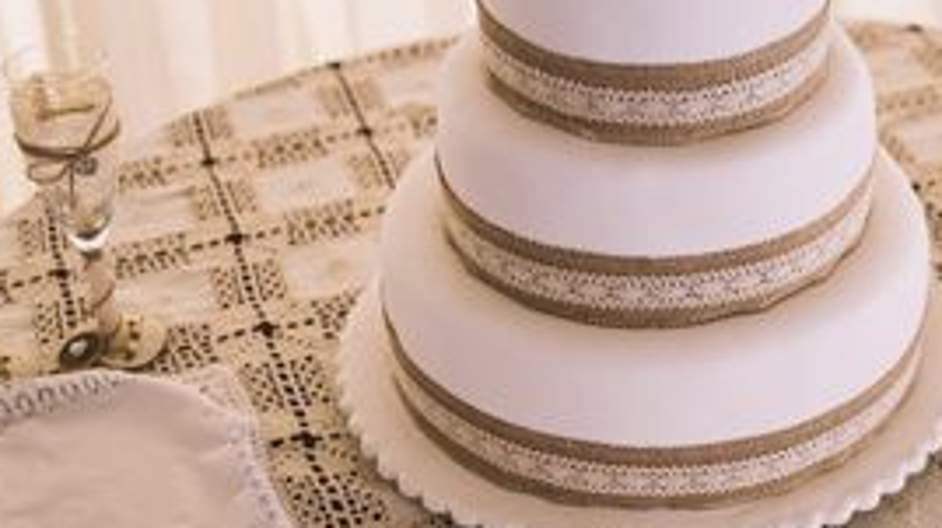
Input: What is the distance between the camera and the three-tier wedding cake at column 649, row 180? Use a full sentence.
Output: The camera sees the three-tier wedding cake at column 649, row 180 at a depth of 112.2 centimetres.
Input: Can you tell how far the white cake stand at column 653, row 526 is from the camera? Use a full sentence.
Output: The white cake stand at column 653, row 526 lies at roughly 117.5 centimetres from the camera.
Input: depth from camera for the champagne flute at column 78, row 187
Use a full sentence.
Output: The champagne flute at column 78, row 187 is at a depth of 123.3 centimetres.
